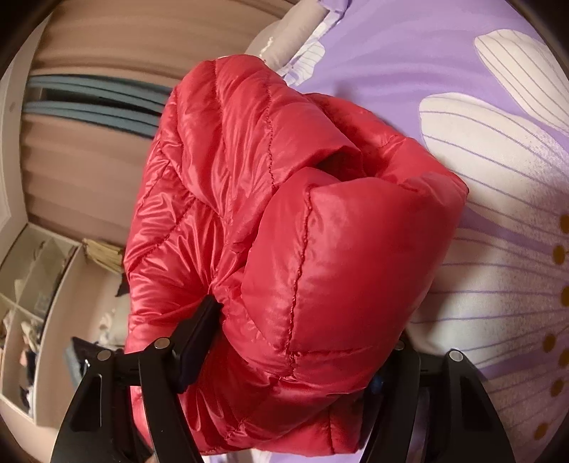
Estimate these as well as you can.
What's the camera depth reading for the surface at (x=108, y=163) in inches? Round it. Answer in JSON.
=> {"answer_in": 40}
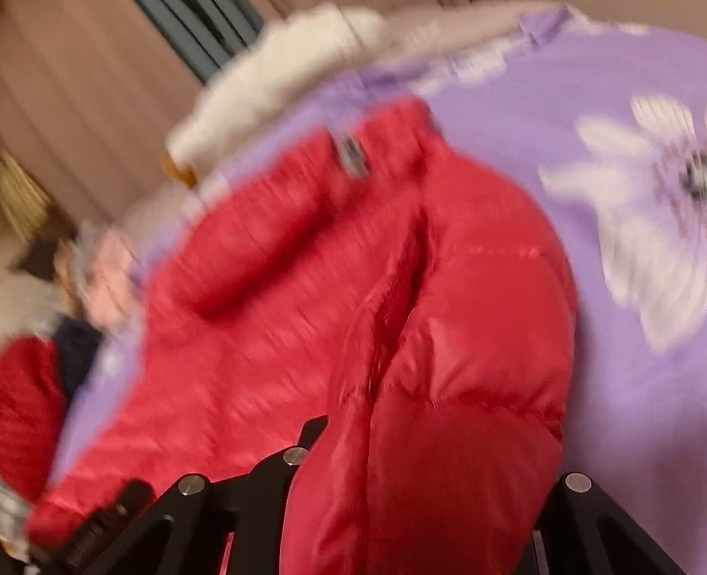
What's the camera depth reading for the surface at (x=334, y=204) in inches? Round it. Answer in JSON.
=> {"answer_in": 9}
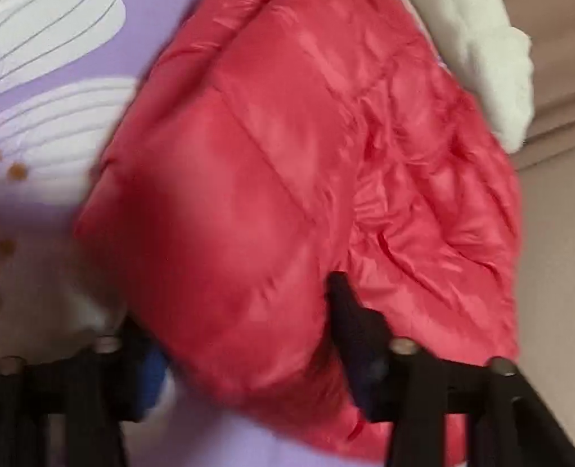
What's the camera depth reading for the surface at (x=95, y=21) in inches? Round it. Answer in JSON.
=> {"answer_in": 4}
